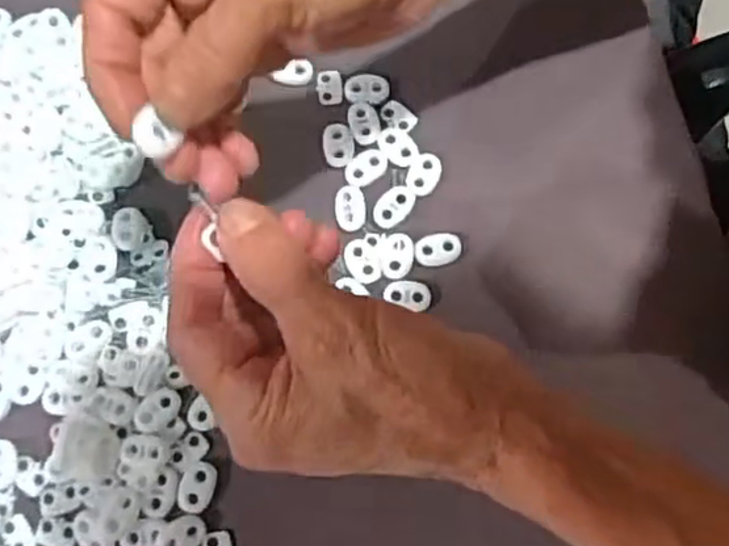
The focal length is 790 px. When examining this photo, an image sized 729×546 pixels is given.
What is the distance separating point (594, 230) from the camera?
15.04 inches

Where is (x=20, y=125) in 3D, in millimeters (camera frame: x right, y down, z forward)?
(-166, -72, 389)

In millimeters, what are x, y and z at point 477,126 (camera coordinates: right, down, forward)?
(57, -74, 393)

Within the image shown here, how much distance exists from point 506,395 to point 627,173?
0.20 meters

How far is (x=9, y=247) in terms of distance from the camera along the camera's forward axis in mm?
377

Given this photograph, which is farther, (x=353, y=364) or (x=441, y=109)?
(x=441, y=109)

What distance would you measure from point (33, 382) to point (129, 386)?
0.145 feet

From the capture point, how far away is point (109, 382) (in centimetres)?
37.0

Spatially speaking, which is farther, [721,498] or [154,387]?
[154,387]

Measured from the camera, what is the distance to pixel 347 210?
1.256 feet

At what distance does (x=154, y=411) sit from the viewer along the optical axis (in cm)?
36.8

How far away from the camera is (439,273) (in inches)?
14.95

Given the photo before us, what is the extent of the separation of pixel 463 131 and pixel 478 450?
0.21 metres

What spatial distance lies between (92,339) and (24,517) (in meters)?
0.08

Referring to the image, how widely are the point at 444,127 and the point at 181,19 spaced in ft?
0.55

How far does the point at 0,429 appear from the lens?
1.220ft

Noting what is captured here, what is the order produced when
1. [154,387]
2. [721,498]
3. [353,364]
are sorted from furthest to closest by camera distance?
[154,387]
[721,498]
[353,364]

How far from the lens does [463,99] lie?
397 millimetres

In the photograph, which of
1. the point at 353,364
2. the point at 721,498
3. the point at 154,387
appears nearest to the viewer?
the point at 353,364

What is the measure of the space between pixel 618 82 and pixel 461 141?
0.278 ft

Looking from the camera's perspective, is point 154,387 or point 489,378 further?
point 154,387

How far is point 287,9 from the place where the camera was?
23.2 cm

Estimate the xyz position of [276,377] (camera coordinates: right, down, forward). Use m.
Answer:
(-0.025, 0.030, 0.232)
